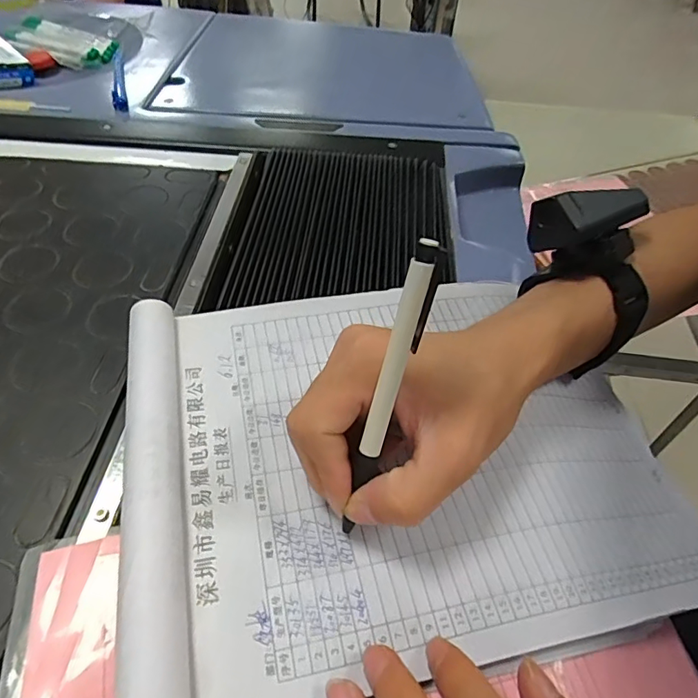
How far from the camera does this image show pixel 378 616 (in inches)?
8.31

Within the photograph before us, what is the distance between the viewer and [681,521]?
28.5 centimetres

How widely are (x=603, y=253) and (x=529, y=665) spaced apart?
210 mm

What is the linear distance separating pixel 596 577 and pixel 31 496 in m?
0.276

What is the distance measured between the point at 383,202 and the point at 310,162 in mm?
79

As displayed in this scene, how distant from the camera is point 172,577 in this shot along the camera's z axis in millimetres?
202

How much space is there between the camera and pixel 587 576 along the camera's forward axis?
233 mm

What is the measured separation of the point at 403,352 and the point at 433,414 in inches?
1.29

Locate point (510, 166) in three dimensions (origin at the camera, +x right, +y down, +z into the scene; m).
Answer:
(0.152, -0.172, 0.483)

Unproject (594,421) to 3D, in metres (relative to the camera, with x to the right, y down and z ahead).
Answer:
(0.150, 0.044, 0.313)

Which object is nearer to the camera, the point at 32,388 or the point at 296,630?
the point at 296,630

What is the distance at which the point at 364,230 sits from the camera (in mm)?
497

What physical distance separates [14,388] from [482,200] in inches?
16.28

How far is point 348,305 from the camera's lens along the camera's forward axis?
0.327 metres

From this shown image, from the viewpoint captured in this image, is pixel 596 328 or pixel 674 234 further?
pixel 674 234

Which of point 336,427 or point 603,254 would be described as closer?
point 336,427

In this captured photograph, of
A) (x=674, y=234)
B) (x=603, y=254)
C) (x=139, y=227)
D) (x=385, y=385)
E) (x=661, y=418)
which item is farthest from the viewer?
(x=661, y=418)

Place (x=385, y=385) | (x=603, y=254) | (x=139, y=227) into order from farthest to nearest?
(x=139, y=227) > (x=603, y=254) > (x=385, y=385)

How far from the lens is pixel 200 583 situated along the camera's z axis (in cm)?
21.2

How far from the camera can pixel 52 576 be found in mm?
221

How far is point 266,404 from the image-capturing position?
0.910ft

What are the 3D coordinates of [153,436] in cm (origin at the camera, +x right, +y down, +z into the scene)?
(-9.3, 4.2, 23.7)

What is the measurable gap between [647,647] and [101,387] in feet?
1.025
